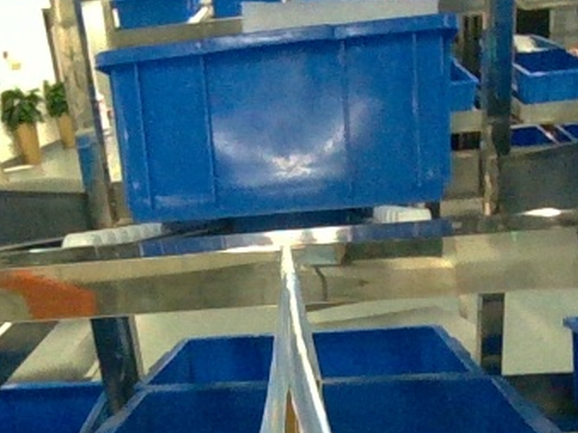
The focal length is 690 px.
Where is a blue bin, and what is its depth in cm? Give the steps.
Position in the image: (246, 125)
Edge pixels: (120, 138), (448, 106)
Size in pixels = √((448 − 120)² + (138 − 106)²) = 330 px
True size ≈ 32.5 cm
Distance from the camera = focal length × true size ÷ size in pixels = 690 × 32.5 ÷ 330 = 68.0 cm
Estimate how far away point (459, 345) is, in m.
1.07
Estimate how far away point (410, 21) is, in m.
0.63
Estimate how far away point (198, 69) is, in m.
0.66
